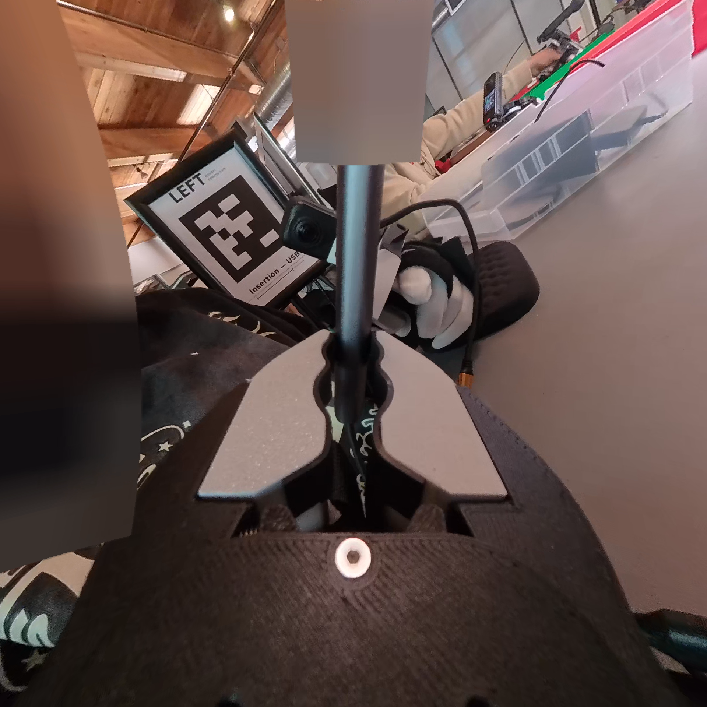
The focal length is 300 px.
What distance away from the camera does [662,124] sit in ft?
1.207

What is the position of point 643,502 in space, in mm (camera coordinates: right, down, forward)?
(117, 60, 120)

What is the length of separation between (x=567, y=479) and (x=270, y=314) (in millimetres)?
403

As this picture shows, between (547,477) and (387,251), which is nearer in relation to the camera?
(547,477)

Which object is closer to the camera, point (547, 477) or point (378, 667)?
point (378, 667)

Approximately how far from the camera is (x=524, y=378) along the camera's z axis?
0.675 feet

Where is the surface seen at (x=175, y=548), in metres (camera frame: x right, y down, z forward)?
(-0.033, 0.036, 0.054)

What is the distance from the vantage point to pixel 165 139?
4.170m

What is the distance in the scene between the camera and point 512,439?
76 mm

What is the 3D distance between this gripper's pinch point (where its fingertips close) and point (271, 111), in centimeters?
546.2

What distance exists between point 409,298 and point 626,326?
13.7cm

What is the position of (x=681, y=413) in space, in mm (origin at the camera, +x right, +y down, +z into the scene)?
(148, 27, 134)

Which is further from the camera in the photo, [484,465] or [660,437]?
[660,437]

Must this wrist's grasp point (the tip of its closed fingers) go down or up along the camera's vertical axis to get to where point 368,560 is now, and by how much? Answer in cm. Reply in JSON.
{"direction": "down", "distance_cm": 4.3}

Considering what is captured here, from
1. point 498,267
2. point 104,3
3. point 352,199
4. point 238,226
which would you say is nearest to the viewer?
point 352,199

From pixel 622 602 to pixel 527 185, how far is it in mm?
433

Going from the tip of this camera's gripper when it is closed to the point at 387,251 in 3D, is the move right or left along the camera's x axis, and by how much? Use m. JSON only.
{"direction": "right", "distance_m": 0.022}

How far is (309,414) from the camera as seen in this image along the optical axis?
83mm

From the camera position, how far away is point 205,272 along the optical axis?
22.99 inches

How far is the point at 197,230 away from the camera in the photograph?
1.873 feet

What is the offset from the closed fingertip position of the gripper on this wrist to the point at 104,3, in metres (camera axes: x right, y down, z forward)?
(-2.111, -2.961, 2.369)

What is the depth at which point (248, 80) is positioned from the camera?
4.144 meters

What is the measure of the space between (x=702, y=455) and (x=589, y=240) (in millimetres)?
234

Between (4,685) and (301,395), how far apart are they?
0.242m

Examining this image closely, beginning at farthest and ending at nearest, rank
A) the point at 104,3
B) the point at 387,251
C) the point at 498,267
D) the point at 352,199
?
the point at 104,3 > the point at 498,267 > the point at 387,251 > the point at 352,199

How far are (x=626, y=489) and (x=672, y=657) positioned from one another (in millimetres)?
56

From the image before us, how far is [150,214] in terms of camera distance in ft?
1.769
